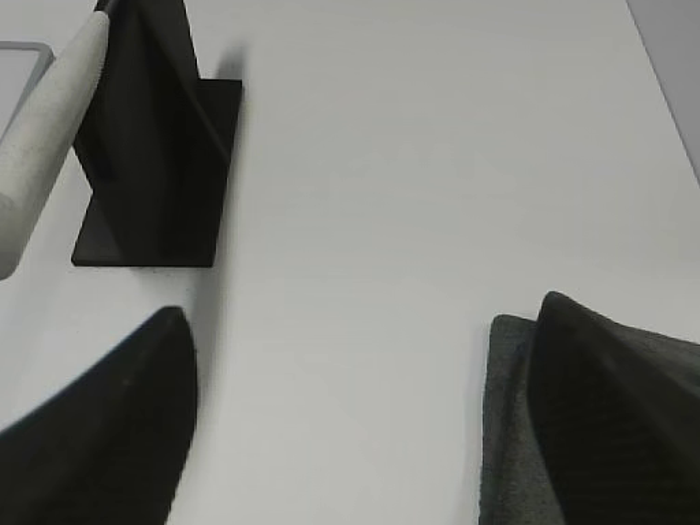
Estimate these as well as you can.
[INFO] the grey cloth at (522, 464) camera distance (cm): 31.1
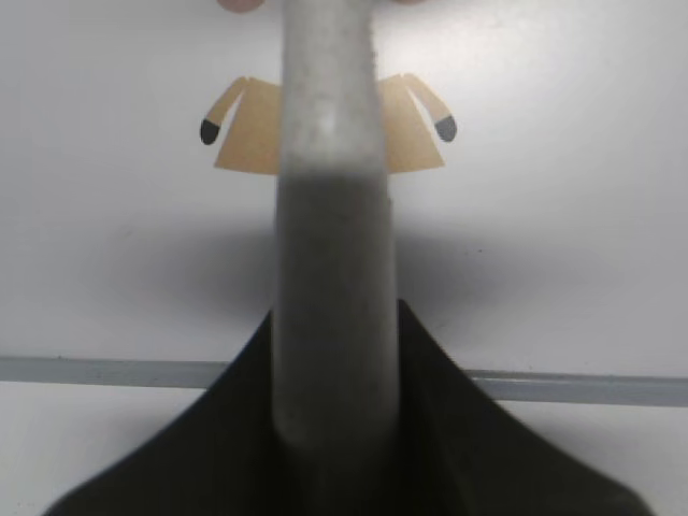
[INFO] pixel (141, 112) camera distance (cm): 14.6
